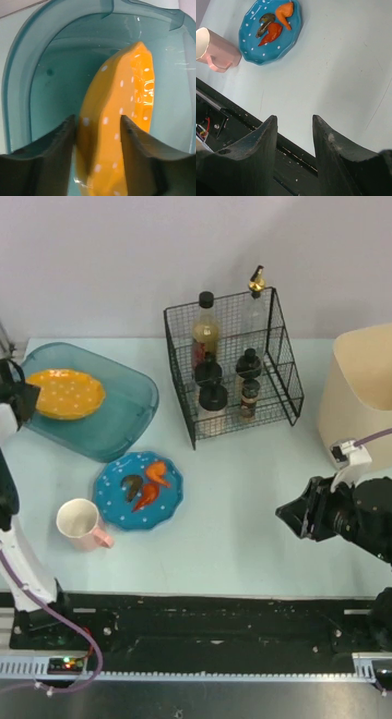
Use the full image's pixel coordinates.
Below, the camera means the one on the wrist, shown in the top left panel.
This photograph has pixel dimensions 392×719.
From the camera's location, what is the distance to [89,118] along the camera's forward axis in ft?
0.449

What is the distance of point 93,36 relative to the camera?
21.3cm

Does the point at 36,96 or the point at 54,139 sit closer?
the point at 54,139

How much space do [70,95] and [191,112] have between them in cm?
34.5

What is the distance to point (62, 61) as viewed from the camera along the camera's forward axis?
0.200 meters

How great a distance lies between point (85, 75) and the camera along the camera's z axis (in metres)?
0.222

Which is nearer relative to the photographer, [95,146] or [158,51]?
[95,146]

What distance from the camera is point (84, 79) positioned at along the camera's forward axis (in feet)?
0.728

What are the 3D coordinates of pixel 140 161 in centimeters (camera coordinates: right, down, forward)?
(2.0, 3.0, 8.3)

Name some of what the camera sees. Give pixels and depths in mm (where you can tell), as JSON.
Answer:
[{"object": "orange dotted plate", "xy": [121, 94]}, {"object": "teal tub", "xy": [17, 81], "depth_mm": 175}]

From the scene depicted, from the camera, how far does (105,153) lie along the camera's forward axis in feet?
0.456

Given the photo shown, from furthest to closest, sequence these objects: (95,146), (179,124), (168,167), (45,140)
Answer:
(179,124) → (95,146) → (45,140) → (168,167)

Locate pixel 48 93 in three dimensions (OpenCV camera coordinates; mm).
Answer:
(-56, -6, 197)

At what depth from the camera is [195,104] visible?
423 mm

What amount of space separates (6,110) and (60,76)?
67 mm

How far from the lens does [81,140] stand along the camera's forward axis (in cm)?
13.7

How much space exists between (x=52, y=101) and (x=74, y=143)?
75mm

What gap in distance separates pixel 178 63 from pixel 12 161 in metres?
0.356
